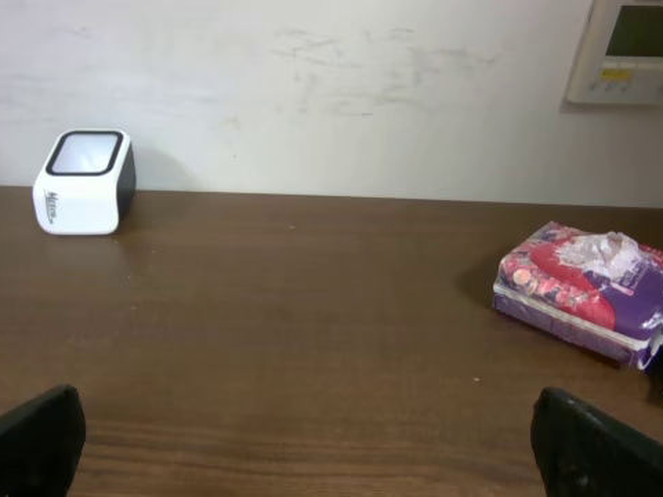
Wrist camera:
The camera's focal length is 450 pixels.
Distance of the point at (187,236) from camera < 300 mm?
no
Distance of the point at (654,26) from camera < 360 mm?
no
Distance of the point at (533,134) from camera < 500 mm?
no
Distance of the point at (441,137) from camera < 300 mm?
no
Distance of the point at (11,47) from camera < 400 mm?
no
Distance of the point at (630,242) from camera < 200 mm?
no
